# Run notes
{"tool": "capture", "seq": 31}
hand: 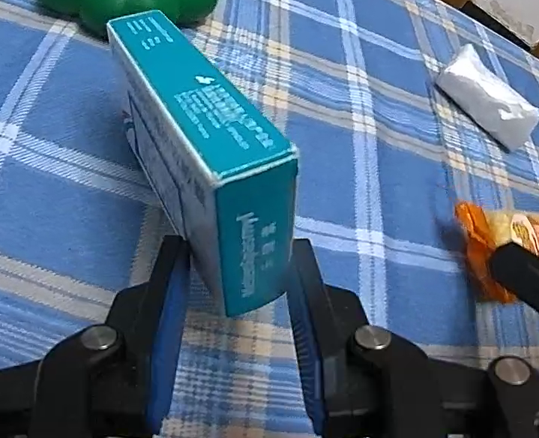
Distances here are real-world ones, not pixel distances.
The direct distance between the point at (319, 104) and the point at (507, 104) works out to 13 centimetres.
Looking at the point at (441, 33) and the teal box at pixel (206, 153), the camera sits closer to the teal box at pixel (206, 153).
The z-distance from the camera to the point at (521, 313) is 21 centimetres.
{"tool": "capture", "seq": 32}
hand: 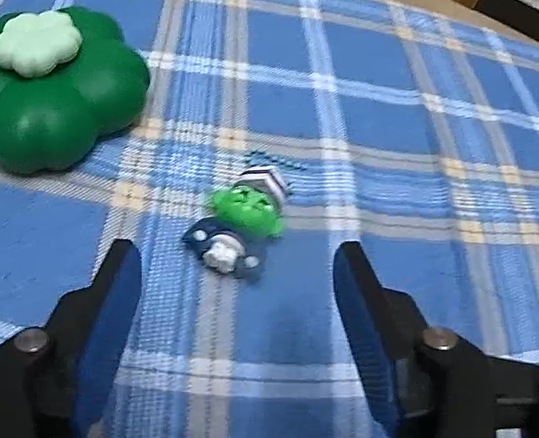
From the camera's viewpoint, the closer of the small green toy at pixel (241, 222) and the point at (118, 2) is the small green toy at pixel (241, 222).
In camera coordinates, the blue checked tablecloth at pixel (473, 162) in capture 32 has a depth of 23 centimetres.
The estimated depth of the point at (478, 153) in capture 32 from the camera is 23 centimetres.
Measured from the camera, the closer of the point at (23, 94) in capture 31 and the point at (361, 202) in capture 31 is the point at (23, 94) in capture 31.
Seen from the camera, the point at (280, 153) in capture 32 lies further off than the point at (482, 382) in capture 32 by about 13 centimetres.
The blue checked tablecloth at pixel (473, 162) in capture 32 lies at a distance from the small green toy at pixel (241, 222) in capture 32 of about 14 centimetres.
